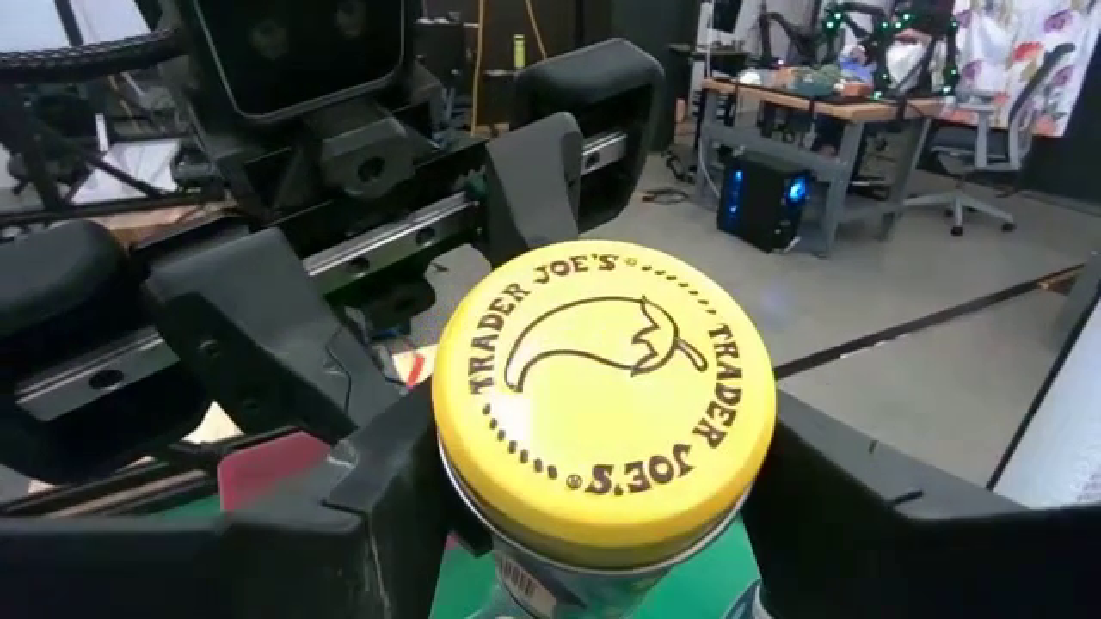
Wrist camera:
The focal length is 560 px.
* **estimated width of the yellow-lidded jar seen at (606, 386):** 5 cm
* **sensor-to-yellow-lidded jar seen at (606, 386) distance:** 8 cm
